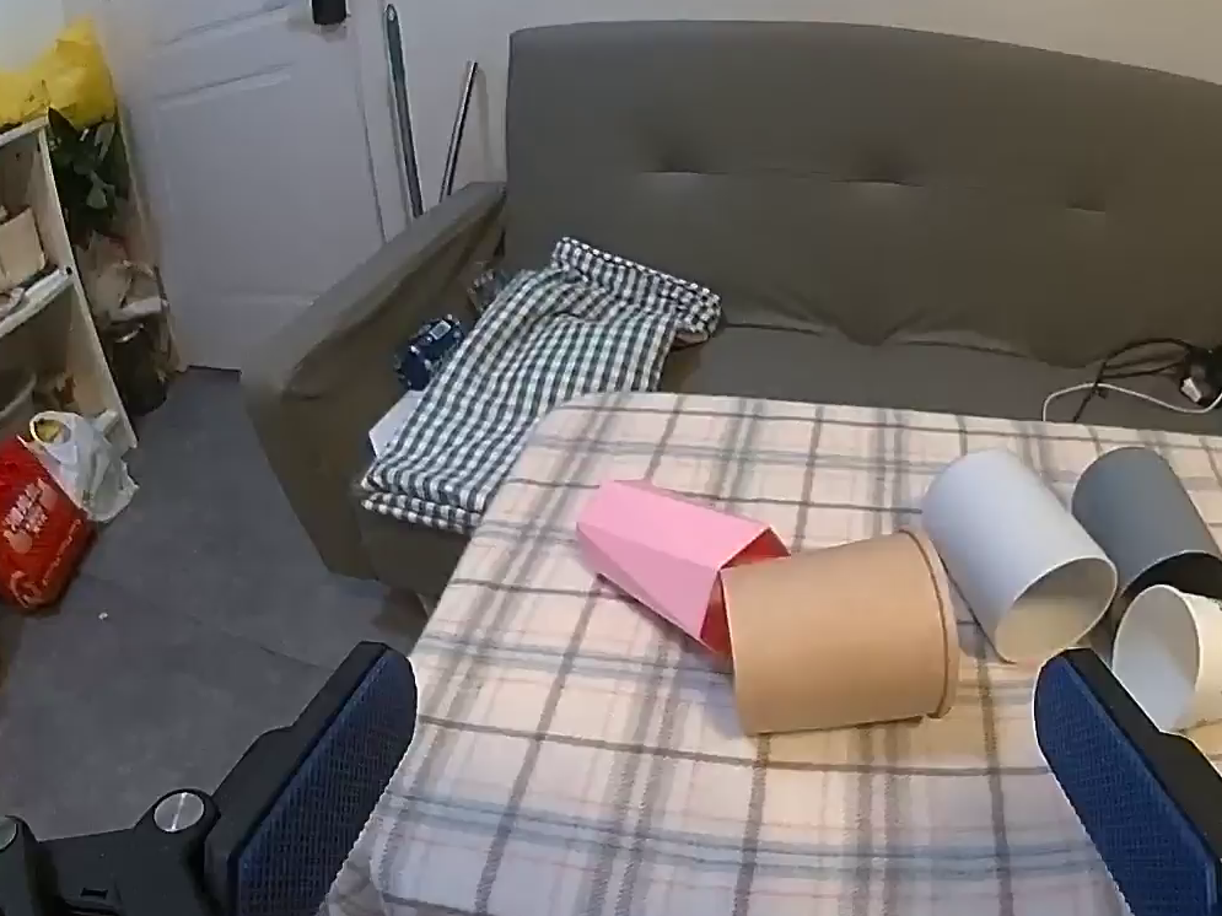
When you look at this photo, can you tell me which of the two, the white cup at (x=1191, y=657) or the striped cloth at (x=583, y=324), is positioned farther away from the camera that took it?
Looks like the striped cloth.
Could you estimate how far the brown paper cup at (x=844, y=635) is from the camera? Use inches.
About 11.3 inches from the camera.
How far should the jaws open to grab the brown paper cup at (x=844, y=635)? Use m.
I'd estimate 0.089 meters.
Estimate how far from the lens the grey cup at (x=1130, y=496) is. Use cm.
Roughly 37.0 centimeters.
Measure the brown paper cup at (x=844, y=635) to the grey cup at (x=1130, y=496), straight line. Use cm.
roughly 19.9 centimeters
